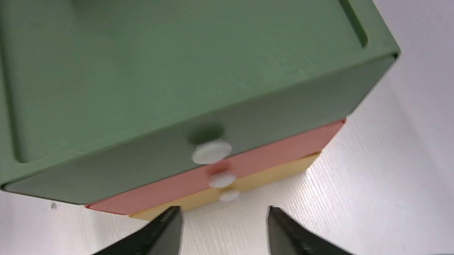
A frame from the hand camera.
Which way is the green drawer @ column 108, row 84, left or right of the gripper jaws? Left, no doubt.
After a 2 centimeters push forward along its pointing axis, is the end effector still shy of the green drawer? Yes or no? Yes.
